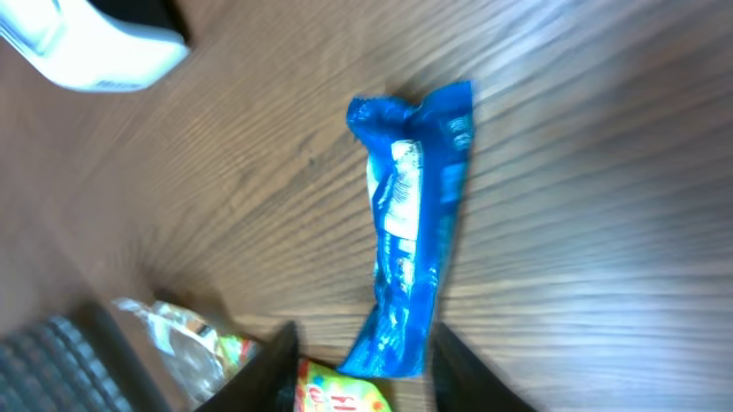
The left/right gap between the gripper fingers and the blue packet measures 0.02 meters to the right.
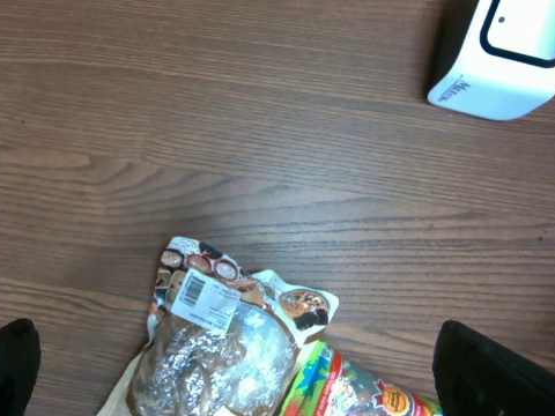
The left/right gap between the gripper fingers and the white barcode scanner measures 0.22 meters to the right.
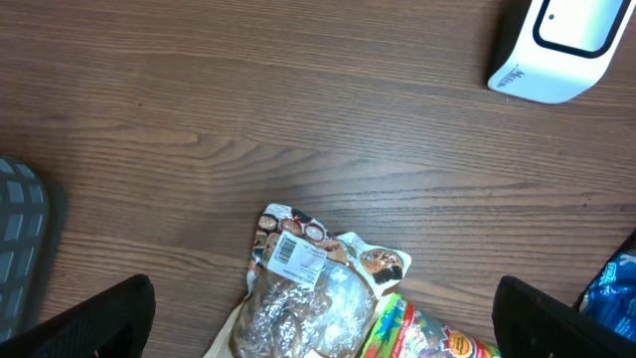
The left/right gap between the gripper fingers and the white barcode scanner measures 0.23 meters to the right.
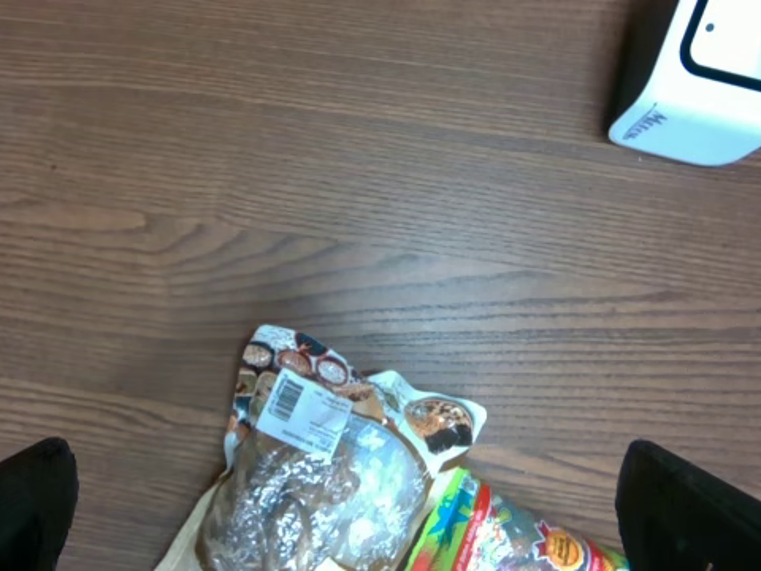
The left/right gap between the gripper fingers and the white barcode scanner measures 0.22 meters to the right.
